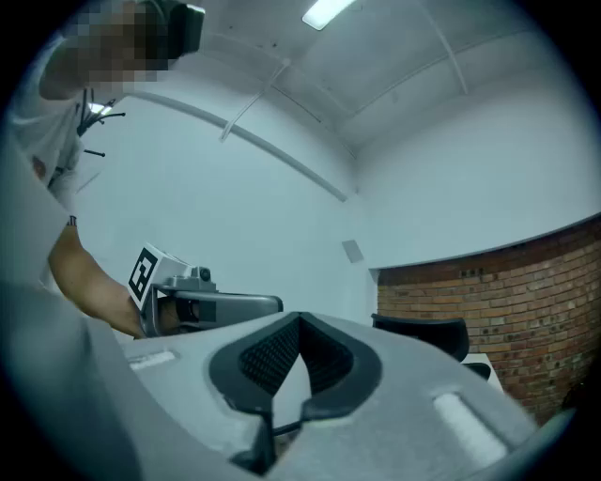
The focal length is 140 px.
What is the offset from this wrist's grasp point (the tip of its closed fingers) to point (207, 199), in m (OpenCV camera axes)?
(-0.573, -0.299, 0.652)

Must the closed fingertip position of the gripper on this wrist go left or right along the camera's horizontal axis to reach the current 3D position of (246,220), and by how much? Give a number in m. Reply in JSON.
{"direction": "left", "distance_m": 0.353}

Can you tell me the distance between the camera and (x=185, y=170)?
696mm

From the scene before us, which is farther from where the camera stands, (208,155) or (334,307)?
(334,307)

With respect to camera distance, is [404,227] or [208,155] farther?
[404,227]

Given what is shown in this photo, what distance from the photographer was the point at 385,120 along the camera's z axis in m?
1.447

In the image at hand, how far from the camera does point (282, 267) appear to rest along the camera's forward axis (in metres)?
0.964

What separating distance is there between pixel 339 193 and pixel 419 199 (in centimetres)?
81.5

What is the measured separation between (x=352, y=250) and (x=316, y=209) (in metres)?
0.535

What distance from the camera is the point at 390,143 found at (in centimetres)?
150.0

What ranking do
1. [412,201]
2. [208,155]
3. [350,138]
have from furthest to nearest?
[350,138]
[412,201]
[208,155]

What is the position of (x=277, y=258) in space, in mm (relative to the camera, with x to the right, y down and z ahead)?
(-166, 131, 956)

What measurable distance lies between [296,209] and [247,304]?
1.072 meters

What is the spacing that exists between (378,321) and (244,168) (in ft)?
3.956

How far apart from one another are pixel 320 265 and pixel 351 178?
4.157ft

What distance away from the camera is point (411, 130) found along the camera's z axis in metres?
1.249

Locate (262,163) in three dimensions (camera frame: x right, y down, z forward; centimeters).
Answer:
(-31.7, -61.2, 104.3)

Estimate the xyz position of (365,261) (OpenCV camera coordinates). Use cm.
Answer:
(62.5, 21.5, 130.5)

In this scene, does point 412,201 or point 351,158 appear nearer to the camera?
point 412,201

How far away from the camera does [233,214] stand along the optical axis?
83.9 centimetres

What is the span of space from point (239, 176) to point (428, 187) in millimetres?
1635

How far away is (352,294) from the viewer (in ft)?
4.216

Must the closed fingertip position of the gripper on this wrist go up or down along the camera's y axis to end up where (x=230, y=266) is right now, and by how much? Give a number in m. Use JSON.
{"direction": "down", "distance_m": 0.103}

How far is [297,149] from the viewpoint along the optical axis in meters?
1.238

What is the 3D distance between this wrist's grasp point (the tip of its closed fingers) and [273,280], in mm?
847

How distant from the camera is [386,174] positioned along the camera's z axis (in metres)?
1.449

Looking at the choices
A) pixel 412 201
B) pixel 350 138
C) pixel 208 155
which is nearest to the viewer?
pixel 208 155
